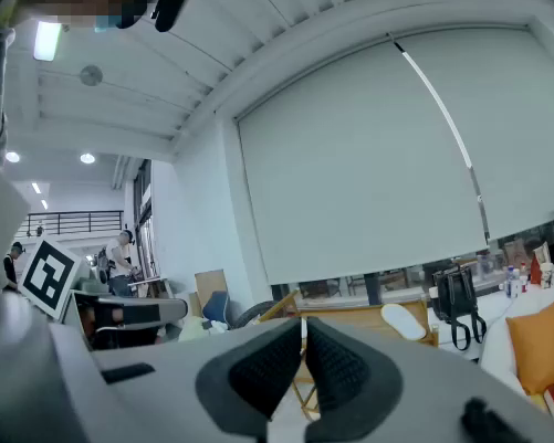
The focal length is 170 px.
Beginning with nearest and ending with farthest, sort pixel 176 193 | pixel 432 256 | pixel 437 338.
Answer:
pixel 437 338
pixel 432 256
pixel 176 193

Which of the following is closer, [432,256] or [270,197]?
[432,256]

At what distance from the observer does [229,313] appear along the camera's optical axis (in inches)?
50.21

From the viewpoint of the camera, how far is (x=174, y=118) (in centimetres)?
198.3

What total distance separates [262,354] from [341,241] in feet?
3.81

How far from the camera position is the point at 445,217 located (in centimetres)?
71.8

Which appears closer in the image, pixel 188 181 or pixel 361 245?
pixel 361 245

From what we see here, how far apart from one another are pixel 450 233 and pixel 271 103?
1902mm

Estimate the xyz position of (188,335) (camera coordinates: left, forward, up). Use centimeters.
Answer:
(74.5, 111.8, -88.7)

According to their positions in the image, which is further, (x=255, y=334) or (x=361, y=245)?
(x=361, y=245)

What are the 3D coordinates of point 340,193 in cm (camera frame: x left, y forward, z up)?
(-44.8, 113.7, 20.5)

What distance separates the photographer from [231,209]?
4.944ft

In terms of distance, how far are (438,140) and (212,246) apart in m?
2.11

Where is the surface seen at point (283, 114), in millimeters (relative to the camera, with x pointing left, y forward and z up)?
(-36, 1450, 1012)

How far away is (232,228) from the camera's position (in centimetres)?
149.6

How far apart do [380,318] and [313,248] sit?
0.74 m

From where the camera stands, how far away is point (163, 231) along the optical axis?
2.63 metres

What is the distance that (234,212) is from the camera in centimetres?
150.9

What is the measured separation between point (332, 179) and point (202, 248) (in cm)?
152.5

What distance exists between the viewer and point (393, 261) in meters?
0.91

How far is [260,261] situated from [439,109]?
1.89 m

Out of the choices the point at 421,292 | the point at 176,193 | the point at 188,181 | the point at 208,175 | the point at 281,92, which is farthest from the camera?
the point at 176,193

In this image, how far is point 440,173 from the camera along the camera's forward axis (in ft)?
2.41
